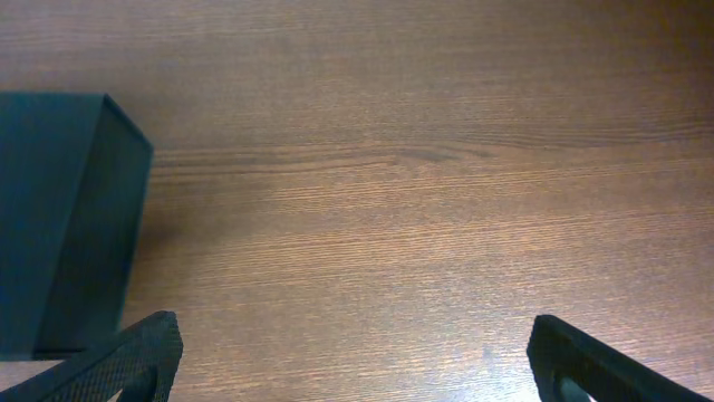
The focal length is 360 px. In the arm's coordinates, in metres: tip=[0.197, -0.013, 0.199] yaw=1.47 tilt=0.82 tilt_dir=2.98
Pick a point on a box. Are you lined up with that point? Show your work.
Box: at (75, 150)
Going straight down, the gripper lands at: (338, 341)
Gap right in the image ≈ -0.187 m
Gap up in the image ≈ 0.120 m
Image right, in the arm's axes = (cos(yaw), sin(yaw)) = (cos(1.47), sin(1.47)) = (0.101, 0.995)
Image up, in the arm's axes = (-sin(yaw), cos(yaw)) = (-0.995, 0.101)
Move = gap right · image right + gap up · image up = -0.187 · (0.101, 0.995) + 0.120 · (-0.995, 0.101) = (-0.138, -0.174) m
Goal = tip + move = (0.197, -0.013) + (-0.138, -0.174) = (0.059, -0.187) m
Distance to move = √((-0.138)² + (-0.174)²) = 0.222 m
Lined up (within 0.02 m)? 0.222 ≥ 0.02, so no
